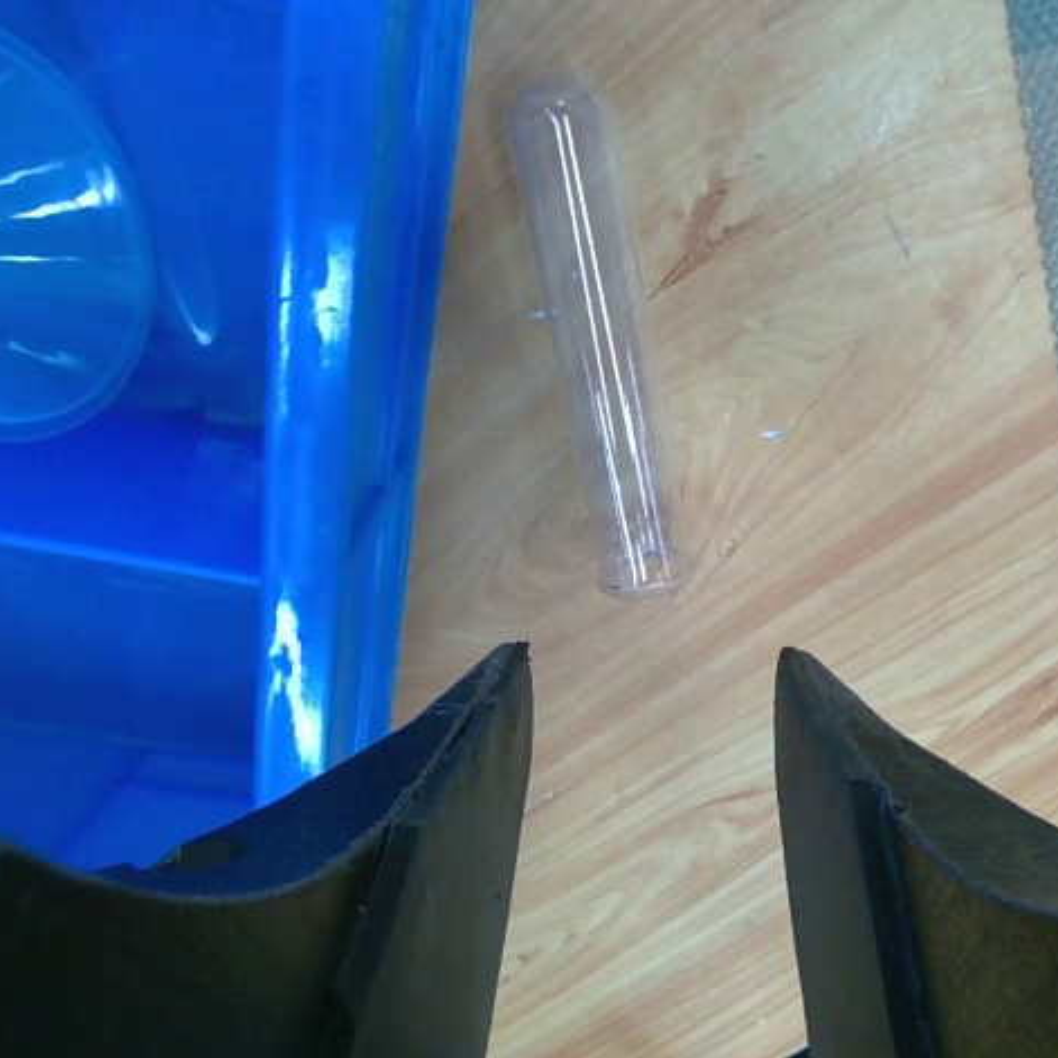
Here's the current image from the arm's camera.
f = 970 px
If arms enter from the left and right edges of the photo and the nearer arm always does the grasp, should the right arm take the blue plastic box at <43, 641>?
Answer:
No.
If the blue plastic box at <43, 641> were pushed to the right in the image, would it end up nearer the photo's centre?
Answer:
Yes.
